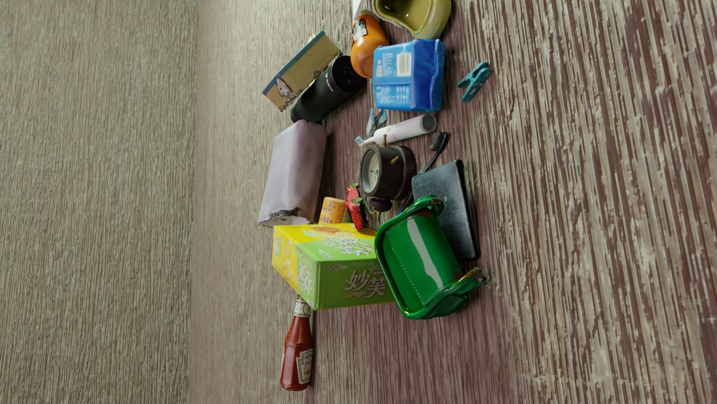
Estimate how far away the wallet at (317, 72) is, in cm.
112.7
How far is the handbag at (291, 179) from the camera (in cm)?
103.2
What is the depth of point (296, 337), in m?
1.021
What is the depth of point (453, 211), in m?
0.635
